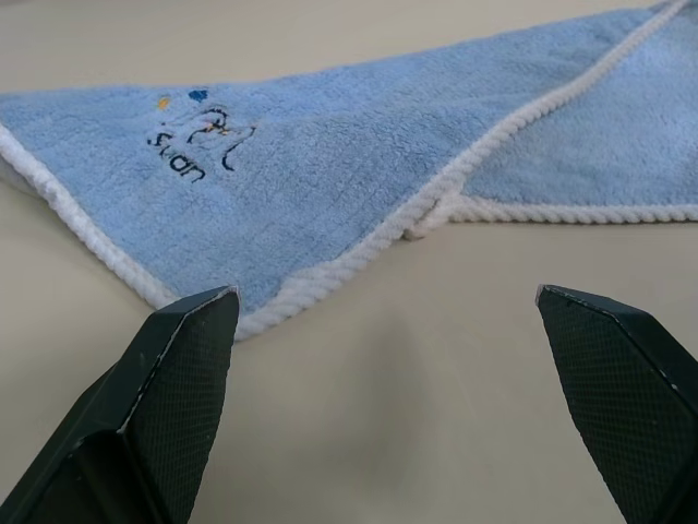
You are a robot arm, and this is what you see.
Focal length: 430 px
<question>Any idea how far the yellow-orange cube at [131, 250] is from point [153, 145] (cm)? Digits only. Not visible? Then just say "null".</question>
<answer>null</answer>
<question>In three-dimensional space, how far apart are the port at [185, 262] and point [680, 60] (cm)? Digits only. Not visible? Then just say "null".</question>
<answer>null</answer>
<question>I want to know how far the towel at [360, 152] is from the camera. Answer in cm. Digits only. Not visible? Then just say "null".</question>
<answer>19.1</answer>
